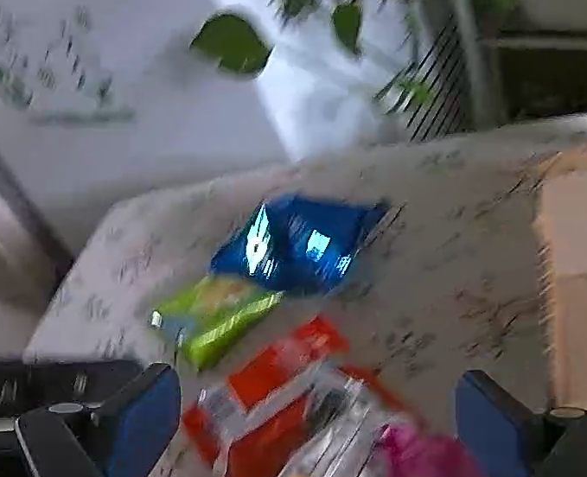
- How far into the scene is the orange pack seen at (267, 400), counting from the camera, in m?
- 0.311m
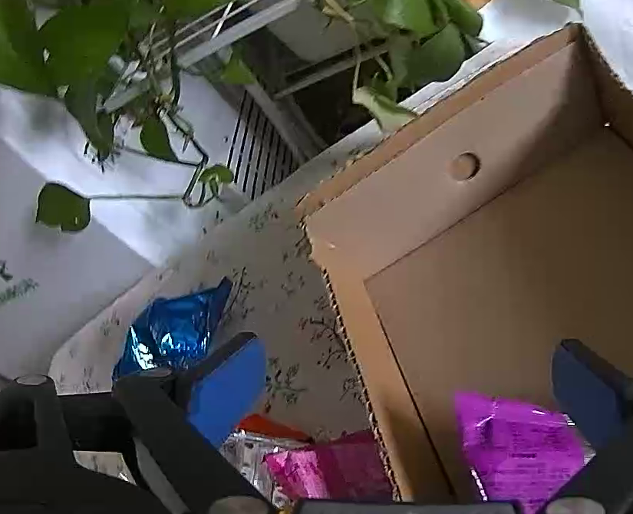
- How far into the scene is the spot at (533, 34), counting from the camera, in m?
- 0.436m
